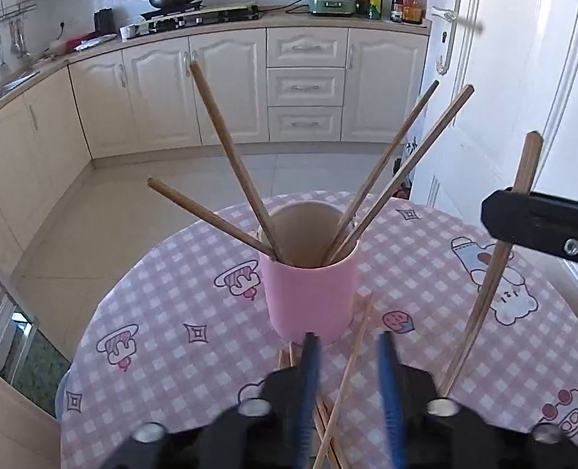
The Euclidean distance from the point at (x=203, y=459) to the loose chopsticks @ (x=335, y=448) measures 8.7 inches.
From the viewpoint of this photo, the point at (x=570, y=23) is 12.5 inches away.
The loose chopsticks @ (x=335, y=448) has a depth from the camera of 9.3 inches.
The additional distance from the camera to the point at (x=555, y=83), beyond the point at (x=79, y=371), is 3.6 inches.
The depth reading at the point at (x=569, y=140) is 15.5 inches.
